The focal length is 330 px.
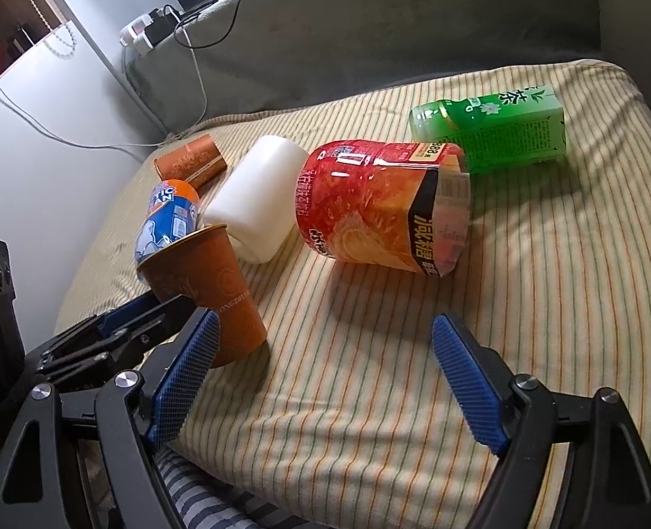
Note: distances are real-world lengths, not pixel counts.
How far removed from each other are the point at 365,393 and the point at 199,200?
0.331 m

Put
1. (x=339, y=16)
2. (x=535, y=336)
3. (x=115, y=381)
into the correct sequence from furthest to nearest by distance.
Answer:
(x=339, y=16) > (x=535, y=336) > (x=115, y=381)

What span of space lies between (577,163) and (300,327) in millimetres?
258

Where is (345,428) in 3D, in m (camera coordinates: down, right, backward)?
(0.099, 0.012, -0.179)

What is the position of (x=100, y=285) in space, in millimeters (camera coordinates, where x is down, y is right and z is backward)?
(42, -340, -411)

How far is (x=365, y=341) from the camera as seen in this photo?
0.687ft

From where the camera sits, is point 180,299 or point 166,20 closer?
point 180,299

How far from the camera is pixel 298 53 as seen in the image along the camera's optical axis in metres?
0.412

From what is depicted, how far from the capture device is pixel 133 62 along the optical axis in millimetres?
486

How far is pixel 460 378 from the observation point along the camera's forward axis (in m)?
0.092

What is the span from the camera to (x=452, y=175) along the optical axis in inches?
6.92

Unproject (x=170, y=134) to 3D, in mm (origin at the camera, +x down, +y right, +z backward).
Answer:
(-283, -349, -629)

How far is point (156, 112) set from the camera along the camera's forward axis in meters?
0.594

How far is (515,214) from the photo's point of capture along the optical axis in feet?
0.678

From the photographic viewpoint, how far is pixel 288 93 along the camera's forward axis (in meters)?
0.475

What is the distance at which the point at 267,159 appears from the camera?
0.259 meters

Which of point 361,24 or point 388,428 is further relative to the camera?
point 361,24

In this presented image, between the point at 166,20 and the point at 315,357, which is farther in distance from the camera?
the point at 166,20

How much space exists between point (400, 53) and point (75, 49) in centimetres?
66.8

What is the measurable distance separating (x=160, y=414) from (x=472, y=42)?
1.551 feet

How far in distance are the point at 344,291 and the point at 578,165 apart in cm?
21.7

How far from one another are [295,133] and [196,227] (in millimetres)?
171

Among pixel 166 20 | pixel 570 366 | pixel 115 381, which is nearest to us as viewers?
pixel 115 381
